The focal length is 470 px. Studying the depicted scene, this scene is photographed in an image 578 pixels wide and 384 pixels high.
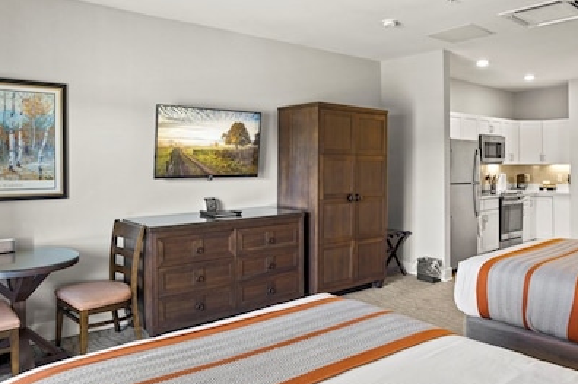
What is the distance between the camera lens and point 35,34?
11.2 feet

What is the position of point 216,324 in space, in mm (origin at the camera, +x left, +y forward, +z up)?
(284, 1858, -515)

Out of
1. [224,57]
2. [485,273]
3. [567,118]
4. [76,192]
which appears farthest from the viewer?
[567,118]

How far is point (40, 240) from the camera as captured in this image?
138 inches

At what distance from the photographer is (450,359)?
1.59 meters

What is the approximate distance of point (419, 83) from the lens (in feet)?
18.5

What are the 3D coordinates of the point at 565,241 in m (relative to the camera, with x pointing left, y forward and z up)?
(-2.19, 3.82, -0.39)

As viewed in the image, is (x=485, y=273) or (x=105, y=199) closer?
(x=485, y=273)

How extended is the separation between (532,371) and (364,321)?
603mm

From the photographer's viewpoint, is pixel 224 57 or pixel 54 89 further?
pixel 224 57

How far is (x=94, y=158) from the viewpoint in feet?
12.2

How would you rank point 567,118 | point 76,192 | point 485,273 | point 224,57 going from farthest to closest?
point 567,118, point 224,57, point 76,192, point 485,273

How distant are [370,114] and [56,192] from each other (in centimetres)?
316

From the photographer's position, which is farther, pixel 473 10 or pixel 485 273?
pixel 473 10

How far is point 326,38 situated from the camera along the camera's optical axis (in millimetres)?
4887

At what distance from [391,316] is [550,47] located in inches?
180

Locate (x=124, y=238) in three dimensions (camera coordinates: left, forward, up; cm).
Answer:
(132, 376, -37)

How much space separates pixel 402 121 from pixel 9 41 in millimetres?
4278

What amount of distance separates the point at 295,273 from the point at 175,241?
133cm

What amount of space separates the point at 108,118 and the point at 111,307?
1.52m

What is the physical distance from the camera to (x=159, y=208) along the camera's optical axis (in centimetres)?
414

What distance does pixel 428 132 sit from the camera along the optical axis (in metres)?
5.58

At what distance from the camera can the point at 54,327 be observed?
361 centimetres
